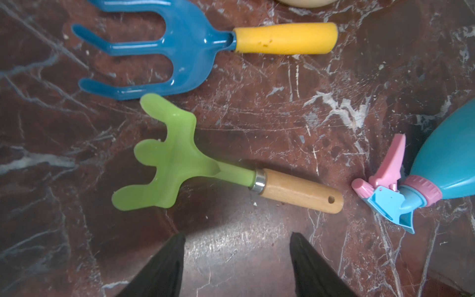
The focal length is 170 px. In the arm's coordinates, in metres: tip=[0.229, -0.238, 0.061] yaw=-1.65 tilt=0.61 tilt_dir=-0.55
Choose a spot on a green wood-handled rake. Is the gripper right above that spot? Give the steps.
Green wood-handled rake: at (180, 164)
Spot straight below the gripper: (218, 214)
Error right in the picture ≈ -0.032 m
Error up in the picture ≈ 0.041 m
Picture right, in the arm's axes = (cos(yaw), sin(yaw)) = (cos(-1.65), sin(-1.65)) = (-0.079, -0.997)
Picture up, in the arm's axes = (-sin(yaw), cos(yaw)) = (0.997, -0.079)
Move = error right × picture right + error up × picture up = -0.032 × (-0.079, -0.997) + 0.041 × (0.997, -0.079) = (0.043, 0.029) m
New position = tip + move = (0.229, -0.238) + (0.043, 0.029) = (0.272, -0.209) m
Distance to move = √(0.043² + 0.029²) = 0.052 m
Lined up (within 0.02 m)? 0.052 ≥ 0.02, so no
